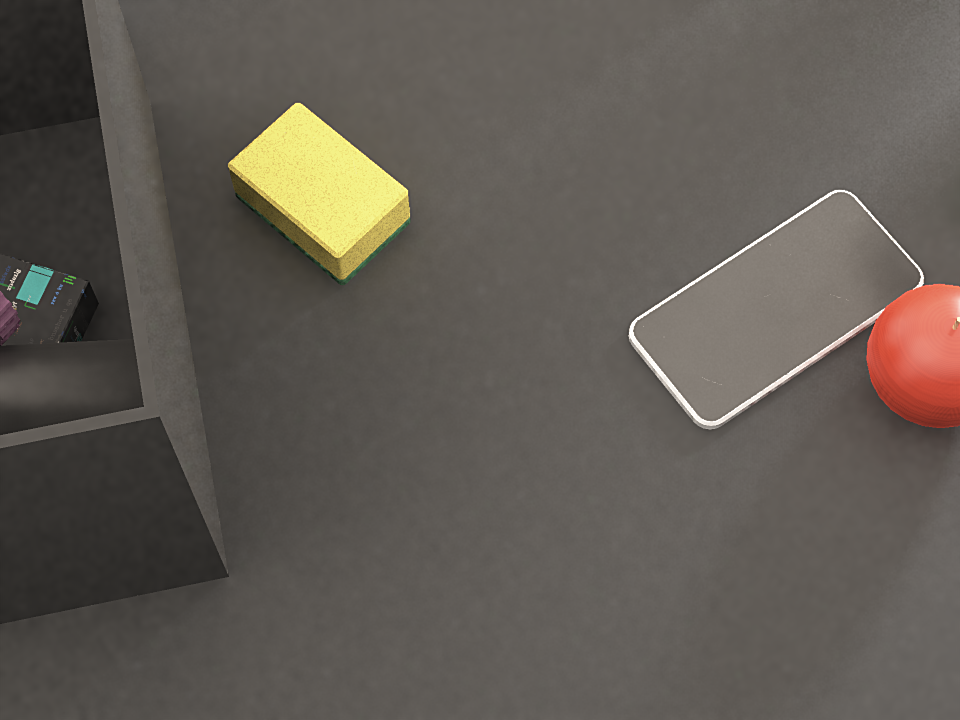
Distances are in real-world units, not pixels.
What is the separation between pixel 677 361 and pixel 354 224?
0.193m

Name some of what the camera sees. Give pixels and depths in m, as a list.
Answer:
- sponge [320,193]: 1.035 m

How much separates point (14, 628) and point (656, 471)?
349mm

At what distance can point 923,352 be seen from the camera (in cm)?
95.9

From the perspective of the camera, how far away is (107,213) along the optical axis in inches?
42.09

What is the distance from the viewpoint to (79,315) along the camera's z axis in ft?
3.349

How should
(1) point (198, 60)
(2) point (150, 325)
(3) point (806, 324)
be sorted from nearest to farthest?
(2) point (150, 325) < (3) point (806, 324) < (1) point (198, 60)

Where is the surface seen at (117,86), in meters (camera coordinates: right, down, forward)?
(-0.175, -0.132, 0.897)

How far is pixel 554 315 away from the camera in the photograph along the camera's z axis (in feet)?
3.422

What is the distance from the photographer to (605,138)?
3.576 feet

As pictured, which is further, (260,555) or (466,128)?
(466,128)

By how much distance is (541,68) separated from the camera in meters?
1.110

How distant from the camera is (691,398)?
1.013 m

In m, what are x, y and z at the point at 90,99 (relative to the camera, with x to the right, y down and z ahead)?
(-0.225, -0.151, 1.078)

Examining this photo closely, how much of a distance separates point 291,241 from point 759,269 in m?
0.265

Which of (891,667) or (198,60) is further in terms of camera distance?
(198,60)

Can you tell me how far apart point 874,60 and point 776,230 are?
5.38 inches

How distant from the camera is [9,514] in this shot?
84.2cm
